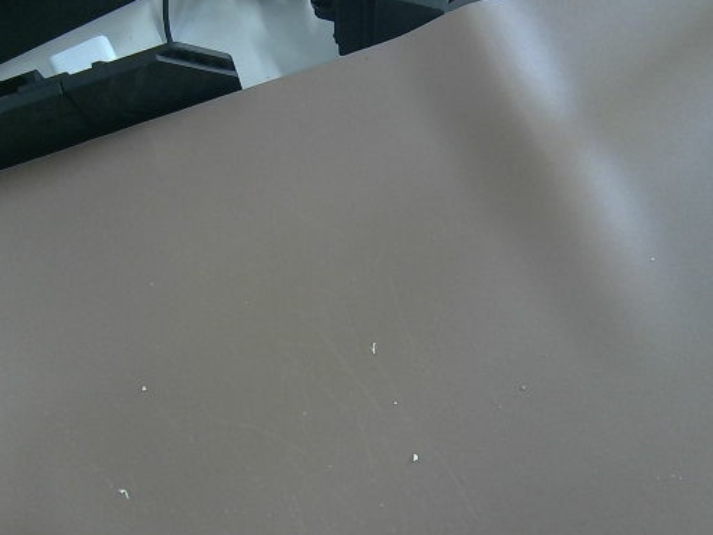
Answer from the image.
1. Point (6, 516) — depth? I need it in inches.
15.0
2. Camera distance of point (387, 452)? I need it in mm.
393
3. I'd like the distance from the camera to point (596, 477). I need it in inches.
15.4
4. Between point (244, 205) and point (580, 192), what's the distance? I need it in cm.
22.6
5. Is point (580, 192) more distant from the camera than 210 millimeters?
yes
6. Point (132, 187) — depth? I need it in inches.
17.3
